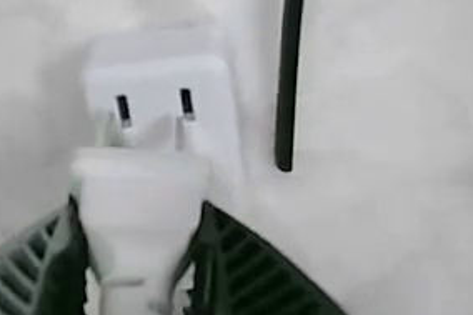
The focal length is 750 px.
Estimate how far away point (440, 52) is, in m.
0.170
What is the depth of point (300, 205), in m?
0.185
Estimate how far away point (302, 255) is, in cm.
19.0
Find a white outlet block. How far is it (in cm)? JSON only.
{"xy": [157, 80], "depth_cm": 16.6}
